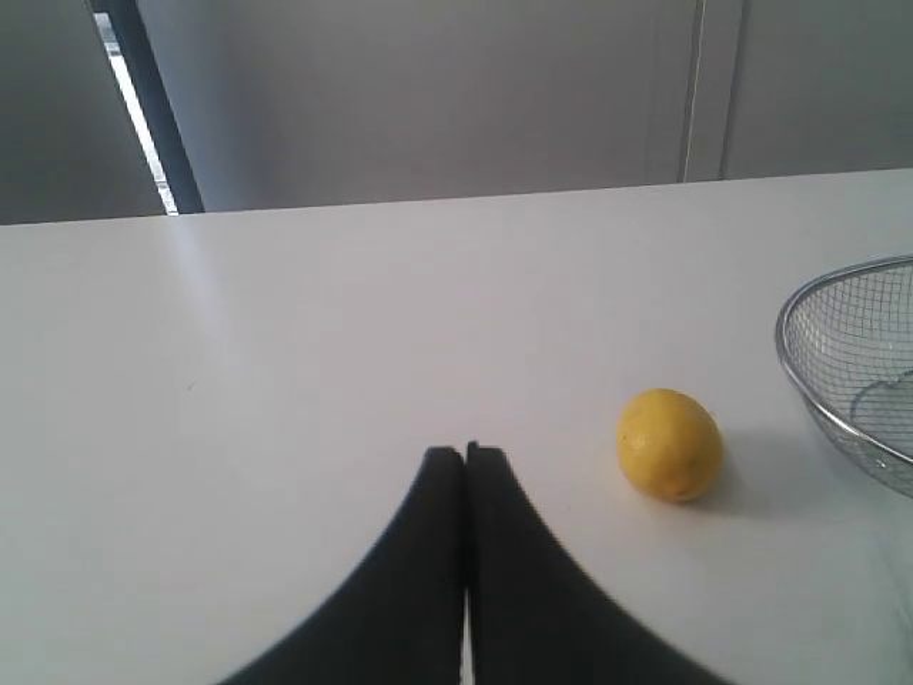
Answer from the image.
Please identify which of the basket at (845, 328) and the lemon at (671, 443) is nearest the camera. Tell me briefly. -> Pretty sure it's the lemon.
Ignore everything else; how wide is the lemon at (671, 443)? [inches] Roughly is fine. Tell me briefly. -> My estimate is 2 inches.
